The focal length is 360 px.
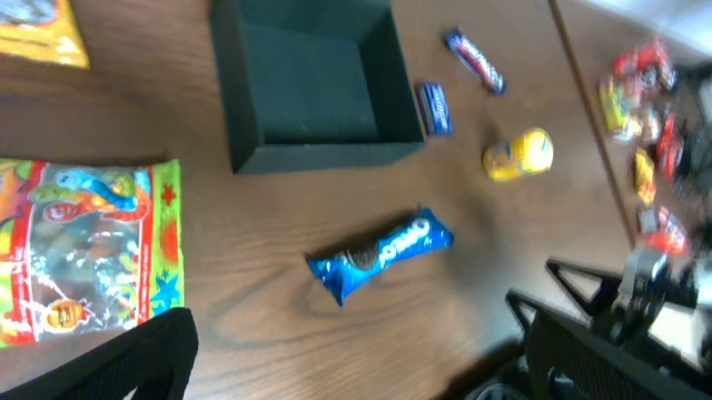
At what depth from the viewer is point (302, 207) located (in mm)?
396

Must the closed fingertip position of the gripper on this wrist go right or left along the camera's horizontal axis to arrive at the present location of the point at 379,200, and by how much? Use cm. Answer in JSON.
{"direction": "right", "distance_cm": 2.7}

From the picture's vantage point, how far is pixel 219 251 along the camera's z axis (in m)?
0.340

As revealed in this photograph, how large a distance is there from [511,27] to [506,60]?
0.329ft

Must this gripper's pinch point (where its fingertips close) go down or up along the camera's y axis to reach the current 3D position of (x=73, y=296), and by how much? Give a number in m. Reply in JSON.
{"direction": "down", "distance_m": 0.036}

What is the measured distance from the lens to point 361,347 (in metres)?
0.397

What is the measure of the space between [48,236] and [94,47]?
178mm

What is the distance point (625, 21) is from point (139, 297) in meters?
1.551

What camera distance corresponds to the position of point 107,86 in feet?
1.045

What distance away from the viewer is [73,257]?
25.8cm

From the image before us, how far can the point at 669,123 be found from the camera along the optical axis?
104.7 centimetres

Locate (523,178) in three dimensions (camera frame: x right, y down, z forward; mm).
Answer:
(294, -40, 646)

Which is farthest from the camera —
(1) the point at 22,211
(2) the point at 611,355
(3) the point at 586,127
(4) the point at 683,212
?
(4) the point at 683,212

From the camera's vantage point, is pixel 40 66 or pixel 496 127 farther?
pixel 496 127

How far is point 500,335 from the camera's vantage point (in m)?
0.522

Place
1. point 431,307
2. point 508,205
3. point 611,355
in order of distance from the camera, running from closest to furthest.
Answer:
point 611,355 < point 431,307 < point 508,205

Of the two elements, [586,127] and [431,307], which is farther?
[586,127]

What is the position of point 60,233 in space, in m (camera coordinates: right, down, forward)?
(-0.213, 0.024, 0.254)

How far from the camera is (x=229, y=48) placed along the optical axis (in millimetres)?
341

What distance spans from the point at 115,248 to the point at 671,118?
55.08 inches

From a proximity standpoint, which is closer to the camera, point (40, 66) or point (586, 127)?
point (40, 66)

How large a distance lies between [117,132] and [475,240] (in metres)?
0.462

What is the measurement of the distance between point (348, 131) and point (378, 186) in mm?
78

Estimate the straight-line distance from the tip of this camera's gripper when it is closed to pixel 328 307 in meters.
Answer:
0.304

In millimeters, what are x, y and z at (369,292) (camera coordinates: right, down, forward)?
(12, 107, 419)

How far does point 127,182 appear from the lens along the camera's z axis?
0.934 feet

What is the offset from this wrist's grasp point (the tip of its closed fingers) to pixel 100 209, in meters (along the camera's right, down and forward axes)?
(-0.195, -0.027, 0.176)
